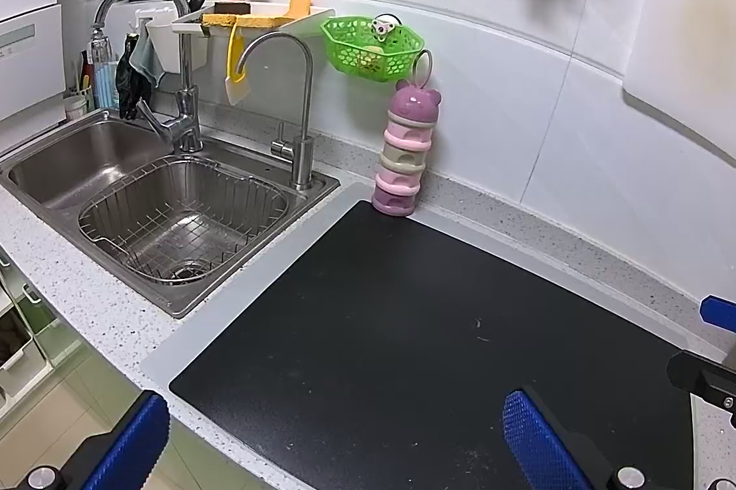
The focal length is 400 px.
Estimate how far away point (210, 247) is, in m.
0.768
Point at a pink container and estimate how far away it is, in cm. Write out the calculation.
Position in the image: (393, 183)
Edges: (375, 179), (420, 187)
Size in the image = √((420 - 375)² + (187 - 179)²) = 46 px
Actual size ≈ 7.4 cm
Distance = focal length · actual size / size in the image = 400 · 7.4 / 46 = 64.3 cm
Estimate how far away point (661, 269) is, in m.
0.527
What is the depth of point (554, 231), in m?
0.604
